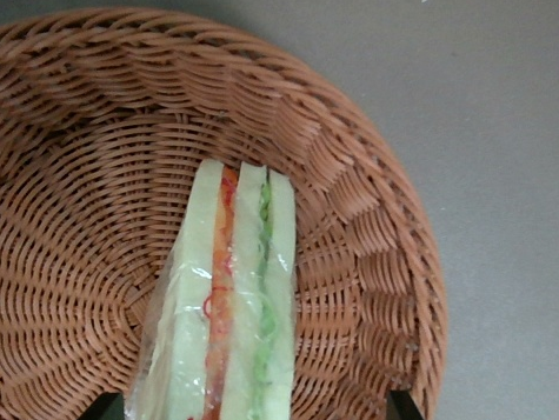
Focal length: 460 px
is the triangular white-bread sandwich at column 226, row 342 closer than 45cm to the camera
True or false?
true
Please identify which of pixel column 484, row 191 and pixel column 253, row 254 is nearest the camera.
pixel column 253, row 254
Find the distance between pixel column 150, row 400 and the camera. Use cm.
about 20.5cm
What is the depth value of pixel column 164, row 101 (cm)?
about 24.2cm
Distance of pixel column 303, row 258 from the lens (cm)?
about 24.9cm
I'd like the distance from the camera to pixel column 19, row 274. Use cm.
about 25.3cm
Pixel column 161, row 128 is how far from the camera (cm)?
about 25.0cm
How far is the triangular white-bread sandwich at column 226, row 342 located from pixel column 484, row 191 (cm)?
about 16.8cm
